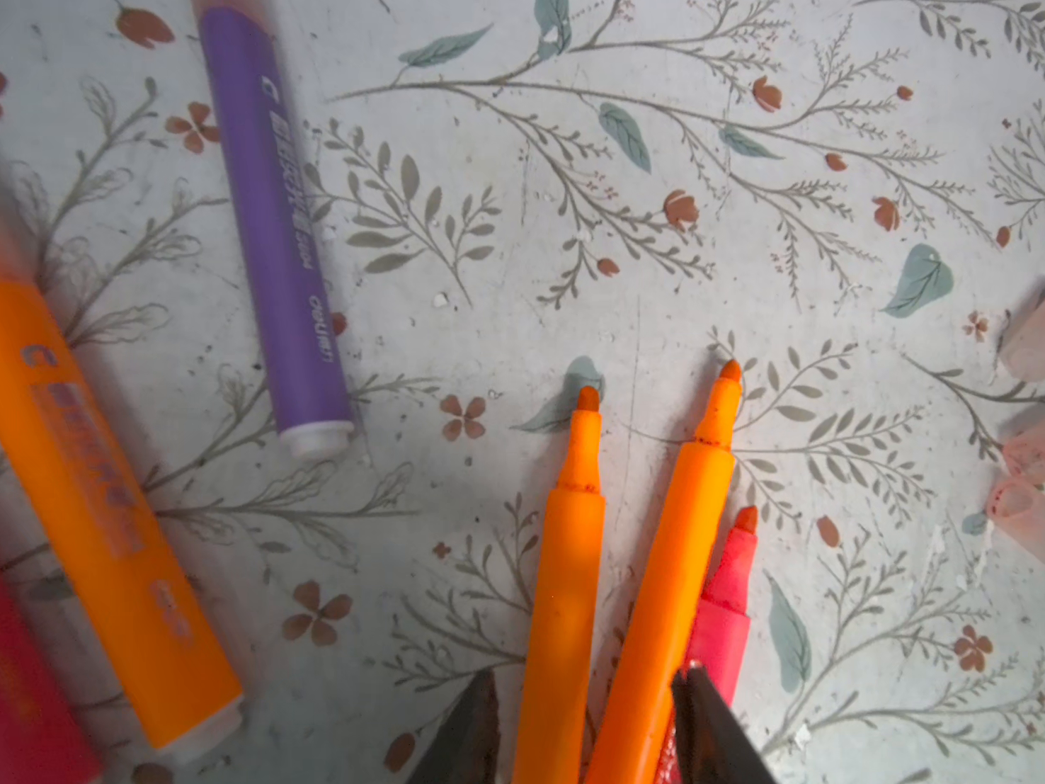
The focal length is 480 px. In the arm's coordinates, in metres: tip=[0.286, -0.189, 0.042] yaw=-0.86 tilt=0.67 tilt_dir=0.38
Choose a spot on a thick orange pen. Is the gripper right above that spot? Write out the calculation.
Thick orange pen: pixel (546, 774)
Spot straight below the gripper: (570, 669)
Offset right in the image ≈ -0.005 m
Offset up in the image ≈ -0.021 m
Image right, in the arm's axes = (cos(yaw), sin(yaw)) = (cos(-0.86), sin(-0.86)) = (0.652, -0.758)
Image up, in the arm's axes = (-sin(yaw), cos(yaw)) = (0.758, 0.652)
Move = offset right × image right + offset up × image up = -0.005 × (0.652, -0.758) + (-0.021) × (0.758, 0.652) = (-0.019, -0.010) m
New position = tip + move = (0.286, -0.189) + (-0.019, -0.010) = (0.267, -0.199) m
Distance to move = √((-0.019)² + (-0.010)²) = 0.021 m
Lined up (within 0.02 m)? 0.021 ≥ 0.02, so no
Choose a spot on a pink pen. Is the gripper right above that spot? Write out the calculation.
Pink pen: pixel (721, 629)
Spot straight below the gripper: (570, 669)
Offset right in the image ≈ 0.039 m
Offset up in the image ≈ 0.005 m
Image right, in the arm's axes = (cos(yaw), sin(yaw)) = (cos(-0.86), sin(-0.86)) = (0.652, -0.758)
Image up, in the arm's axes = (-sin(yaw), cos(yaw)) = (0.758, 0.652)
Move = offset right × image right + offset up × image up = 0.039 × (0.652, -0.758) + 0.005 × (0.758, 0.652) = (0.029, -0.026) m
New position = tip + move = (0.286, -0.189) + (0.029, -0.026) = (0.315, -0.215) m
Distance to move = √(0.029² + (-0.026)²) = 0.039 m
Lined up (within 0.02 m)? 0.039 ≥ 0.02, so no
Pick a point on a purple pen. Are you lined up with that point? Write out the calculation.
Purple pen: pixel (314, 420)
Spot straight below the gripper: (570, 669)
Offset right in the image ≈ -0.056 m
Offset up in the image ≈ 0.053 m
Image right, in the arm's axes = (cos(yaw), sin(yaw)) = (cos(-0.86), sin(-0.86)) = (0.652, -0.758)
Image up, in the arm's axes = (-sin(yaw), cos(yaw)) = (0.758, 0.652)
Move = offset right × image right + offset up × image up = -0.056 × (0.652, -0.758) + 0.053 × (0.758, 0.652) = (0.004, 0.077) m
New position = tip + move = (0.286, -0.189) + (0.004, 0.077) = (0.290, -0.112) m
Distance to move = √(0.004² + 0.077²) = 0.077 m
Lined up (within 0.02 m)? 0.077 ≥ 0.02, so no
